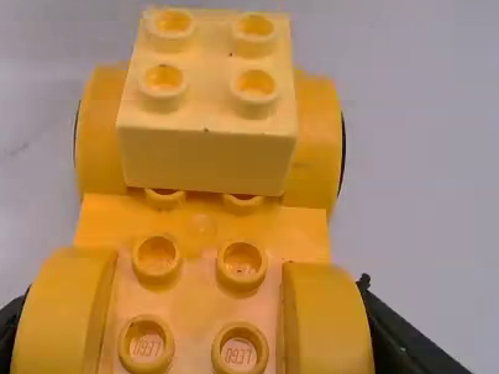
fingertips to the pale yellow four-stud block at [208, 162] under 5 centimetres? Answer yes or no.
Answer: Yes.
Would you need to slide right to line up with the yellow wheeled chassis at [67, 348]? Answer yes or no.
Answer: No.
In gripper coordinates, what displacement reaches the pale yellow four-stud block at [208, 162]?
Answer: Right by 0.3 centimetres, up by 3.0 centimetres and forward by 0.9 centimetres.
